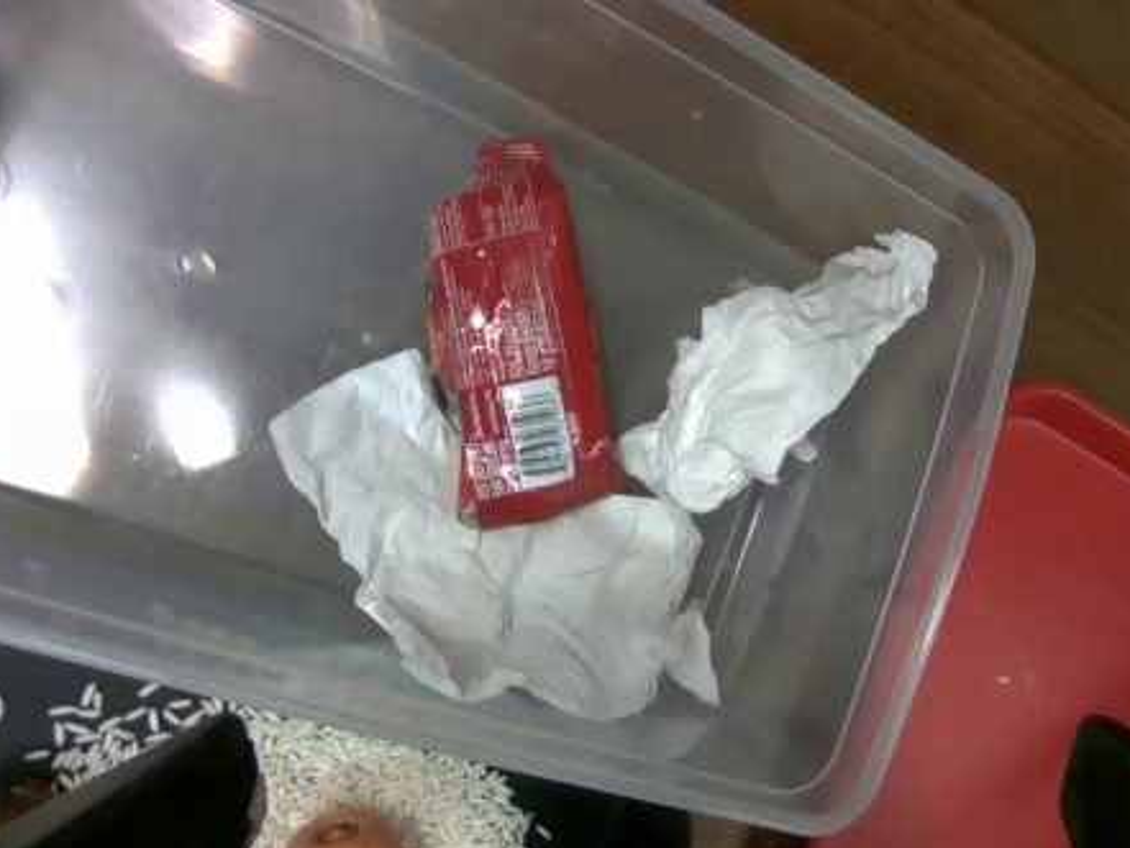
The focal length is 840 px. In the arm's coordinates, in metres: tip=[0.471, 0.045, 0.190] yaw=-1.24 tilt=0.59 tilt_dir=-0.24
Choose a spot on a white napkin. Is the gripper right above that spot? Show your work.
White napkin: pixel (531, 605)
Going straight down, the gripper lands at: (476, 594)
Error right in the picture ~ 0.018 m
Error up in the picture ~ -0.005 m
Picture right, in the arm's axes = (cos(yaw), sin(yaw)) = (cos(-1.24), sin(-1.24)) = (0.325, -0.946)
Picture up, in the arm's axes = (-sin(yaw), cos(yaw)) = (0.946, 0.325)
Move = error right * picture right + error up * picture up = 0.018 * (0.325, -0.946) + (-0.005) * (0.946, 0.325) = (0.001, -0.019) m
Goal = tip + move = (0.471, 0.045) + (0.001, -0.019) = (0.472, 0.026) m
Distance to move = sqrt(0.001**2 + (-0.019)**2) = 0.019 m
Lined up (within 0.02 m)? 0.019 < 0.02, so yes
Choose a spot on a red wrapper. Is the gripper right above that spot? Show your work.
Red wrapper: pixel (508, 318)
Going straight down, the gripper lands at: (476, 594)
Error right in the picture ~ 0.008 m
Error up in the picture ~ 0.082 m
Picture right, in the arm's axes = (cos(yaw), sin(yaw)) = (cos(-1.24), sin(-1.24)) = (0.325, -0.946)
Picture up, in the arm's axes = (-sin(yaw), cos(yaw)) = (0.946, 0.325)
Move = error right * picture right + error up * picture up = 0.008 * (0.325, -0.946) + 0.082 * (0.946, 0.325) = (0.080, 0.019) m
Goal = tip + move = (0.471, 0.045) + (0.080, 0.019) = (0.551, 0.064) m
Distance to move = sqrt(0.080**2 + 0.019**2) = 0.082 m
Lined up (within 0.02 m)? 0.082 >= 0.02, so no
